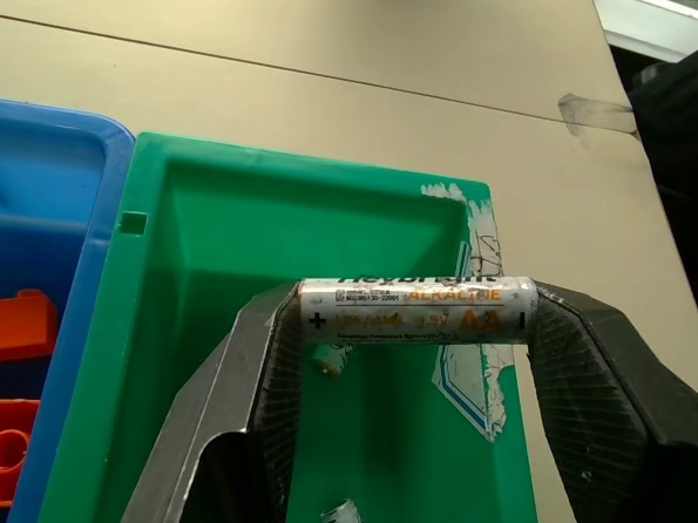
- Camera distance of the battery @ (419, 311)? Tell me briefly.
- 9.4 cm or so.
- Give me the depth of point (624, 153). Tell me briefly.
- Roughly 35.7 cm.
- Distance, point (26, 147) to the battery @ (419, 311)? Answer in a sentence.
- It comes to 13.8 cm.
